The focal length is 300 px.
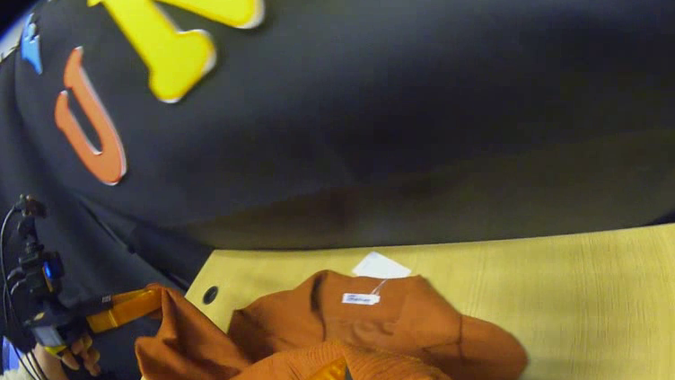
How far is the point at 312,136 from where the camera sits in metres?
0.253

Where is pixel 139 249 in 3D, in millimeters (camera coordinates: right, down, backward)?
(-653, 187, -759)

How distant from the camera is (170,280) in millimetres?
818

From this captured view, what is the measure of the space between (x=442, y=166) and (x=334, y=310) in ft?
0.922

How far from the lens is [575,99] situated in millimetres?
144

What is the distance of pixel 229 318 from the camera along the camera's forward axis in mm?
497

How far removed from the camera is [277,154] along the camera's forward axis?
11.11 inches

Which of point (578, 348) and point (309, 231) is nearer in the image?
point (578, 348)

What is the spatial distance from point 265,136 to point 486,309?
0.325m

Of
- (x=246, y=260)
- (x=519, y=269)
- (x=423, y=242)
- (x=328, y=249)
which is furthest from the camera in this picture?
(x=246, y=260)

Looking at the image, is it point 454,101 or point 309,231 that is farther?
point 309,231

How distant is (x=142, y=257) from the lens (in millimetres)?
766

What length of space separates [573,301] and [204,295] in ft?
2.424

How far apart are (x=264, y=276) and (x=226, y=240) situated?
4.92 inches

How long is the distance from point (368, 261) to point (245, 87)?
13.29 inches

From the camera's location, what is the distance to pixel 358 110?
0.218 m

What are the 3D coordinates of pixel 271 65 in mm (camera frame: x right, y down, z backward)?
(-53, -113, -204)

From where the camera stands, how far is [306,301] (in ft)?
1.340

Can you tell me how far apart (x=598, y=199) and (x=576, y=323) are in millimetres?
155

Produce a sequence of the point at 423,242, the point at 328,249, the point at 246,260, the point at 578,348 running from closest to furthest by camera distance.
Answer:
the point at 578,348 → the point at 423,242 → the point at 328,249 → the point at 246,260

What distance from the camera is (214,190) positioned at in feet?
1.198

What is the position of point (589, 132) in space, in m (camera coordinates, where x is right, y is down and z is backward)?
(0.194, -0.062, -0.158)

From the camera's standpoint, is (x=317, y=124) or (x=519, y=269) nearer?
(x=317, y=124)
